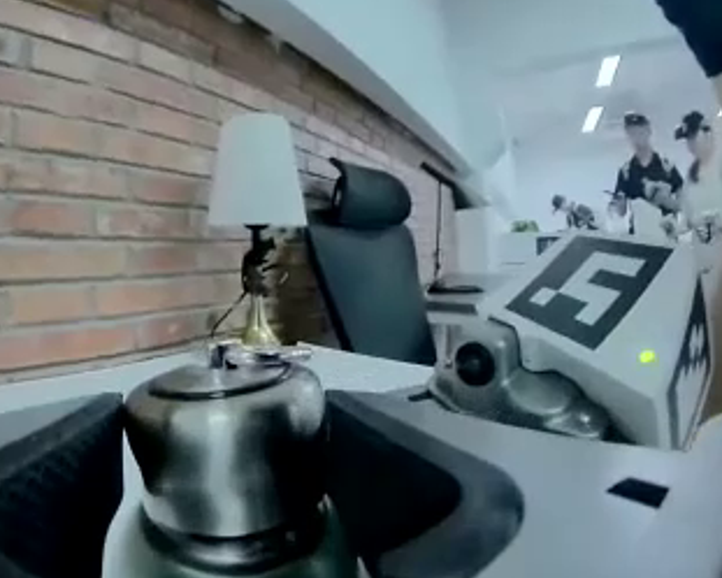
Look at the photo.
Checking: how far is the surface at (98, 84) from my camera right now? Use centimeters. 36.0 centimetres
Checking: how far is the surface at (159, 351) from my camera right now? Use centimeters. 50.8 centimetres
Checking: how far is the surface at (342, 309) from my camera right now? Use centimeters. 77.4 centimetres
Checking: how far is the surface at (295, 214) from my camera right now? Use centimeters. 52.3 centimetres
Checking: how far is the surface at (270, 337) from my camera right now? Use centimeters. 55.2 centimetres
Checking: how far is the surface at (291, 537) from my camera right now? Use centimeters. 8.7 centimetres
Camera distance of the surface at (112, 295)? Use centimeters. 42.4 centimetres
